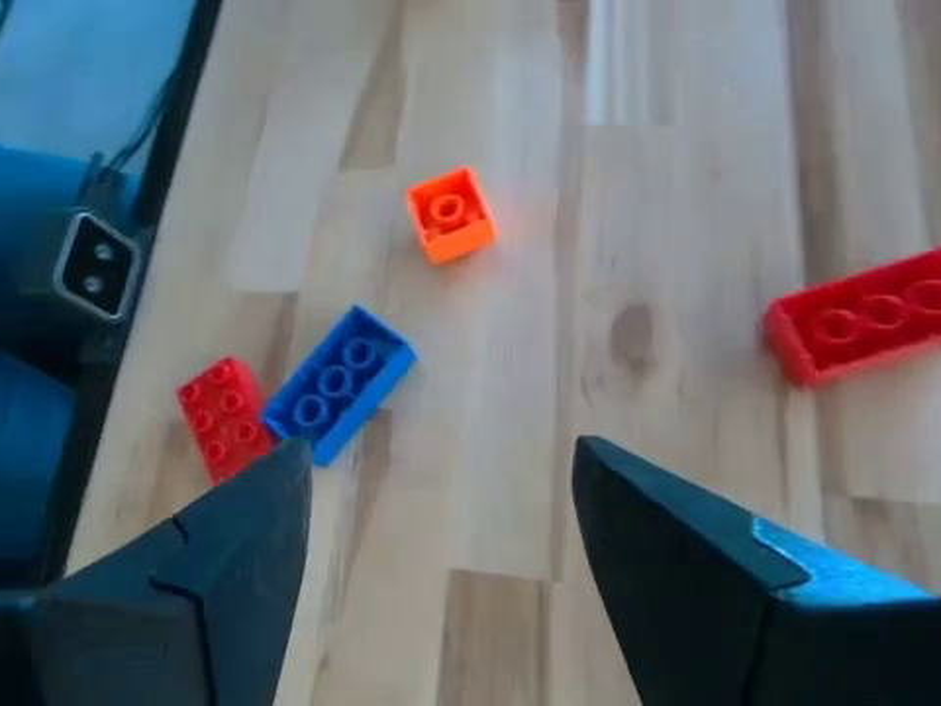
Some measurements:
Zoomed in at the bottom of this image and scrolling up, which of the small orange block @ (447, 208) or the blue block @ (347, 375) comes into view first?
the blue block
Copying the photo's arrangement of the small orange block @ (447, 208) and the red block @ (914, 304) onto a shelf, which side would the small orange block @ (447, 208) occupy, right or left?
left
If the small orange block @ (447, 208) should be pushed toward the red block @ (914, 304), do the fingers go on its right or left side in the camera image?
left
